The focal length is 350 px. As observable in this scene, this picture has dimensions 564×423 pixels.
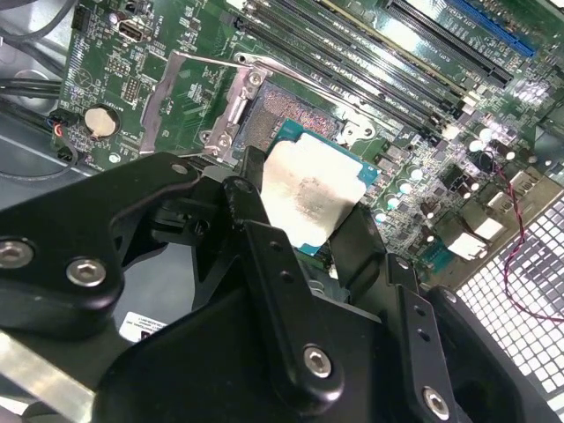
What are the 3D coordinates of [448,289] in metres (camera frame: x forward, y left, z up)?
(0.115, -0.056, -0.026)

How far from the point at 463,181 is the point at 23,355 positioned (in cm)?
26.0

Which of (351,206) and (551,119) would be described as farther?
(551,119)

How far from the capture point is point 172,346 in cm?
6.1

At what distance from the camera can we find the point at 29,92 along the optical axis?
234mm

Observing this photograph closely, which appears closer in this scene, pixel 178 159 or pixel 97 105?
pixel 178 159

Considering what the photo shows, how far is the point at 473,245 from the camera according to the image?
24.7 cm

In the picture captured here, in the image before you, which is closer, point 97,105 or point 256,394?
point 256,394

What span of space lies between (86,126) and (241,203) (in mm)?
187

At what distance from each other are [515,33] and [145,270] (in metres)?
0.255

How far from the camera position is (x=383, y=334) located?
0.089m

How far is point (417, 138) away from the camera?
9.33 inches

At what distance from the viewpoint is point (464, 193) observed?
0.806 feet

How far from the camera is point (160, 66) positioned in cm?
21.6

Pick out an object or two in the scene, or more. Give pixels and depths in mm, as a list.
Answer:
- cpu [308,196]: 145 mm
- socket [286,109]: 226 mm

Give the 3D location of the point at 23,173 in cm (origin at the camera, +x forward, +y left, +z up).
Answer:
(22.1, 16.5, 2.3)

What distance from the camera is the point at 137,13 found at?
0.200 metres

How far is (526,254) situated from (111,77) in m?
0.289
